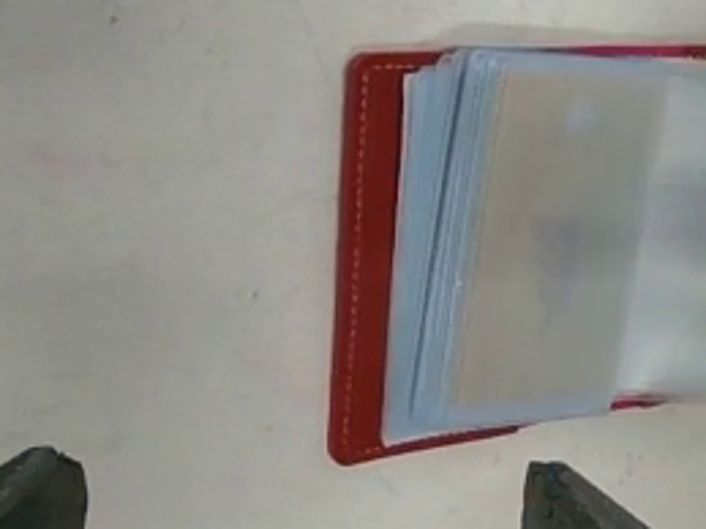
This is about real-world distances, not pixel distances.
The straight-line distance between point (107,383) and point (688,23) is 18.2cm.
Of point (107,383) and point (696,489), the one sitting further away is point (696,489).
In the comparison between point (688,23) and point (693,484), the closer to the camera is point (688,23).
Measured point to point, point (693,484) and point (571,156) are 14.4cm apart.
The distance separating point (696,489) and point (224,69) is roughly 22.0cm.
The camera sees point (535,134) at a depth of 28.8cm.
As far as I can tell, point (571,156) is 29.5cm from the camera.
